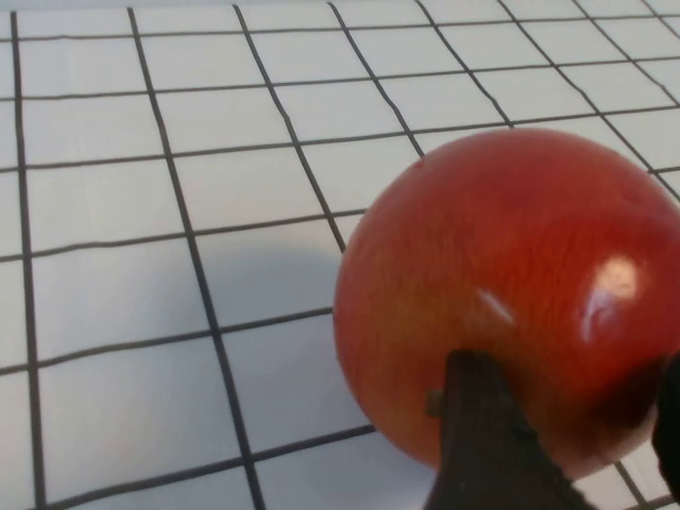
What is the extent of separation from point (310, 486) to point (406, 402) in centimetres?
6.1

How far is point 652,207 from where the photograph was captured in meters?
0.111

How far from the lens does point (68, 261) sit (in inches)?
7.90

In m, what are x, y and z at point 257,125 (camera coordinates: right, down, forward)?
(-0.031, -0.055, 0.256)

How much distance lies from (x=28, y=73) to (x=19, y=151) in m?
0.048

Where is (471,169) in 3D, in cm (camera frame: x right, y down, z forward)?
(2.4, -1.7, 11.6)

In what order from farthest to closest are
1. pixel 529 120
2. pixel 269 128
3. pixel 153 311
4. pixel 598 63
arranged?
1. pixel 598 63
2. pixel 529 120
3. pixel 269 128
4. pixel 153 311

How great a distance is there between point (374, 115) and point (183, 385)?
147mm

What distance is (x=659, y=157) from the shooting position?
0.285 metres

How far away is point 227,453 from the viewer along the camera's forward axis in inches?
6.61

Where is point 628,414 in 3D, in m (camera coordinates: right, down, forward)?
(0.048, 0.025, 0.105)

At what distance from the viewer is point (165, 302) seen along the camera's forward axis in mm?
198

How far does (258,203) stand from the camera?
22.8 centimetres

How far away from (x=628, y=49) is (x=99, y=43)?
0.892ft

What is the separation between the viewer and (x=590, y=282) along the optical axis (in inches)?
3.98

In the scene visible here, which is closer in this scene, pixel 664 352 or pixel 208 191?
pixel 664 352

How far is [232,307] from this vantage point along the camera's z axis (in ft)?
0.653

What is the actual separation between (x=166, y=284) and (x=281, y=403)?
0.179 feet

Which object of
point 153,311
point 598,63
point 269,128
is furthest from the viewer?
point 598,63

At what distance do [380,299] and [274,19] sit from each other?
235 mm

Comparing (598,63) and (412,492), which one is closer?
(412,492)

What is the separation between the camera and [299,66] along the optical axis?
0.946 feet

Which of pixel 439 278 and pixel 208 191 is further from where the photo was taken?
pixel 208 191
